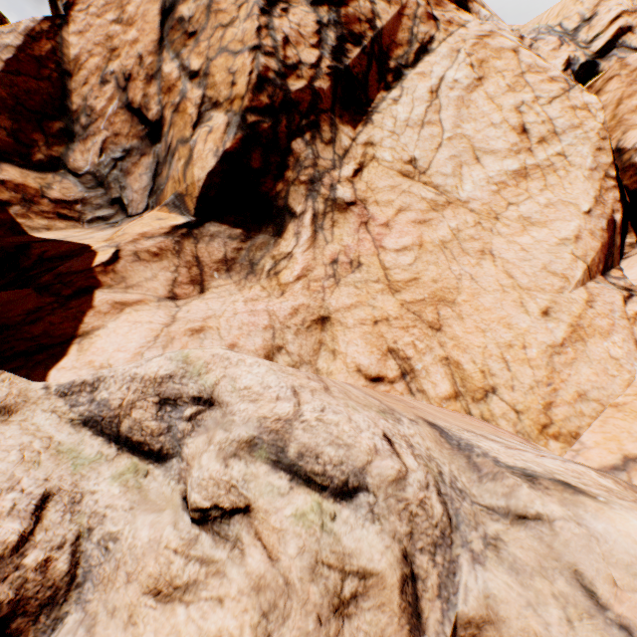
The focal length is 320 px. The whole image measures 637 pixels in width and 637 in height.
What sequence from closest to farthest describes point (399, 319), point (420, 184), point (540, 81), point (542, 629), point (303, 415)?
1. point (542, 629)
2. point (303, 415)
3. point (399, 319)
4. point (420, 184)
5. point (540, 81)

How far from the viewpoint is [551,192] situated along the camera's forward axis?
36.4 feet

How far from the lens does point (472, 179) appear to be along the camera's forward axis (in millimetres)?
11664

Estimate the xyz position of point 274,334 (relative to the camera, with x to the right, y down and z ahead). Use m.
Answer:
(-1.14, 0.42, 8.21)

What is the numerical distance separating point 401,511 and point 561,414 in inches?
267

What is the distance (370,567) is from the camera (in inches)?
119

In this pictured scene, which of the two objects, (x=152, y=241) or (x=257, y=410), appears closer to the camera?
(x=257, y=410)

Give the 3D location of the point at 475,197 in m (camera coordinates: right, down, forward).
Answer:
(5.61, -4.32, 11.39)

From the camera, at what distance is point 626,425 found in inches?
286

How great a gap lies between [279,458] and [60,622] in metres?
3.06

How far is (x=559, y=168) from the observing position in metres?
11.5

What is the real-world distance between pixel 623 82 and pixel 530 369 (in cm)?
1441

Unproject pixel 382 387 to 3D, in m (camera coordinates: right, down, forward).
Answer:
(1.60, 1.72, 7.93)

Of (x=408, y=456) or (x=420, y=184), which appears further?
(x=420, y=184)

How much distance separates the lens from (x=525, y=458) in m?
3.89

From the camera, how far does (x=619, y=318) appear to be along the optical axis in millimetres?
8945

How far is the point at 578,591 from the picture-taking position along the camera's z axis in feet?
8.70

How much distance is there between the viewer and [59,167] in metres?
12.7

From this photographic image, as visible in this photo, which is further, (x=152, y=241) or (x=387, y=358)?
(x=152, y=241)

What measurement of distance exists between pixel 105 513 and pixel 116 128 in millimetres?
14432

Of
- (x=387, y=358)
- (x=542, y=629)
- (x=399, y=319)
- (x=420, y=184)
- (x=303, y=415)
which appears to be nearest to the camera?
(x=542, y=629)

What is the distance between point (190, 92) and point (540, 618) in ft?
49.3

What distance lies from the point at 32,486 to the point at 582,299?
12.3 m
